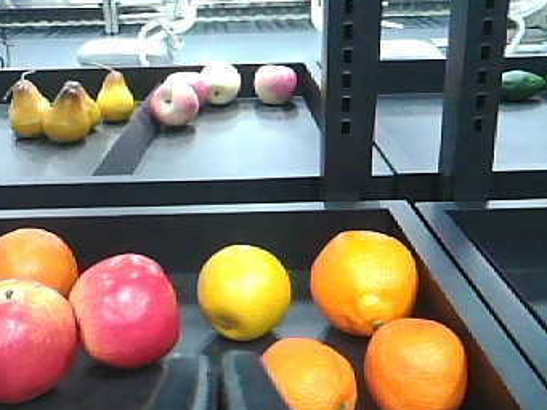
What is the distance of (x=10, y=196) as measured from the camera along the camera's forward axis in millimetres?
921

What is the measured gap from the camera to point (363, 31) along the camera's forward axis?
813 mm

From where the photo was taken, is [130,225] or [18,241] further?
[130,225]

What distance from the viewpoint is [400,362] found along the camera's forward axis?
1.886ft

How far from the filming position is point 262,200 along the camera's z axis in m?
0.953

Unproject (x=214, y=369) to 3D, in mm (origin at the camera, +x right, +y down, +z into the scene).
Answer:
(-45, 130, 625)

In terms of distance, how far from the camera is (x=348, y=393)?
1.831 feet

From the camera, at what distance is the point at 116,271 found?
64.0 cm

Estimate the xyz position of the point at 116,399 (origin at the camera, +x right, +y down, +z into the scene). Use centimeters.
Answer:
(-12.2, 15.4, 62.2)

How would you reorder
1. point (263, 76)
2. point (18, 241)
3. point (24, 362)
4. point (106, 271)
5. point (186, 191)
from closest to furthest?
point (24, 362) < point (106, 271) < point (18, 241) < point (186, 191) < point (263, 76)

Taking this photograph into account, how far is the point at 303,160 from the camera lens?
1.246 meters

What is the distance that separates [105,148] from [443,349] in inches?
34.24

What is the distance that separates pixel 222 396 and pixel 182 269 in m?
0.756

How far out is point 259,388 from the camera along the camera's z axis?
4.14 inches

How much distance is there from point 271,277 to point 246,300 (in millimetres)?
31

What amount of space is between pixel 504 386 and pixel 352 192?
0.375 meters

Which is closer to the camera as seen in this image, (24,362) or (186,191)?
(24,362)

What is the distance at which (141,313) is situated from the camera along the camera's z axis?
62.4 centimetres

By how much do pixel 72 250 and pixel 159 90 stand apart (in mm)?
638

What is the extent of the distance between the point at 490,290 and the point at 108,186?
461mm

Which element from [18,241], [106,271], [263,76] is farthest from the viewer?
[263,76]

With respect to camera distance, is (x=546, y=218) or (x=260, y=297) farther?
(x=546, y=218)

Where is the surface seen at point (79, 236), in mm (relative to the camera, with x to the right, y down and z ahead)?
(-202, 33, 827)
